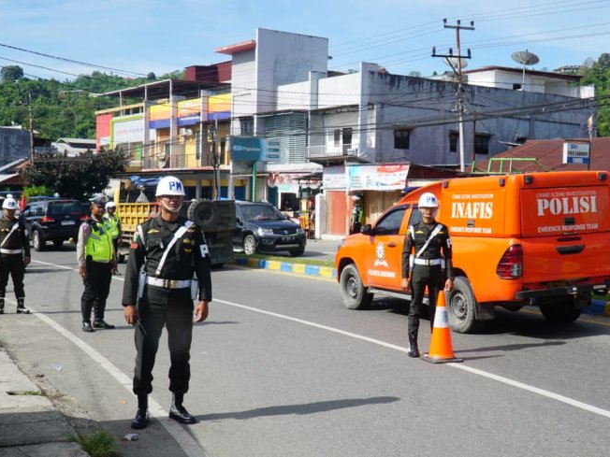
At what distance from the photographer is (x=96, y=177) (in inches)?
2039

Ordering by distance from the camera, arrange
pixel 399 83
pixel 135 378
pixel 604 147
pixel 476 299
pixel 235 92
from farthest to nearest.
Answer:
pixel 235 92
pixel 399 83
pixel 604 147
pixel 476 299
pixel 135 378

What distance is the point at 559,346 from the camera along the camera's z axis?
9279 millimetres

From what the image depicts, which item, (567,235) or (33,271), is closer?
(567,235)

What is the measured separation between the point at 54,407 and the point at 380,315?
256 inches

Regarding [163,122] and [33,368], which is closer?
[33,368]

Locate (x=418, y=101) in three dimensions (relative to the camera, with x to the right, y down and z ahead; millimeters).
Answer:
(6528, -7306, 44417)

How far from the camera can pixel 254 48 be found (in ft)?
171

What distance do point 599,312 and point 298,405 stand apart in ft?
21.7

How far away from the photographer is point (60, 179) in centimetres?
5078

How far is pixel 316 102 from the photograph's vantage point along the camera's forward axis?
4622 cm

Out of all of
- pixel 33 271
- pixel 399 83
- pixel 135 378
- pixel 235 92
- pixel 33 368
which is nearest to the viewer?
pixel 135 378

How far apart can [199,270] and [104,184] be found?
4780 centimetres

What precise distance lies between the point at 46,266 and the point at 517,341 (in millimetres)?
15282

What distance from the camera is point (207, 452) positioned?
18.3ft

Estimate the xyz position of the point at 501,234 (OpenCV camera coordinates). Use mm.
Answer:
(2468, 71, 9711)

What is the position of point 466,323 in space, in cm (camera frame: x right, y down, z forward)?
(211, 125, 1011)

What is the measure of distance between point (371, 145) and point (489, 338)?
109 feet

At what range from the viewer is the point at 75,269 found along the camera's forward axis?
67.6 feet

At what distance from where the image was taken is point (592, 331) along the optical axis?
10.3m

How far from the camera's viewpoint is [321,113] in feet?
149

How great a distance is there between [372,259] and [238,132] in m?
41.5
